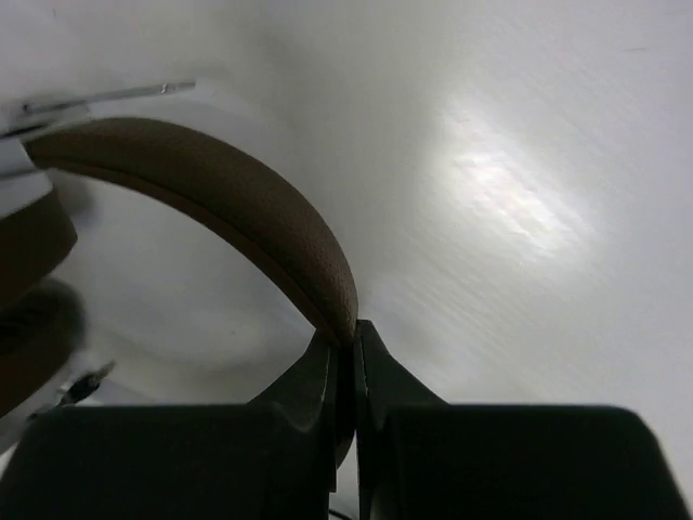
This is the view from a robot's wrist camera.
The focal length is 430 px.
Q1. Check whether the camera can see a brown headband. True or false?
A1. True.

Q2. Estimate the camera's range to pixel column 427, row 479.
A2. Measured from the camera, pixel column 427, row 479 is 3.0 centimeters away.

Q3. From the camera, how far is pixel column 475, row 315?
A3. The z-distance from the camera to pixel column 475, row 315 is 18.4 centimeters.

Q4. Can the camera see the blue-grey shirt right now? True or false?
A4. False.

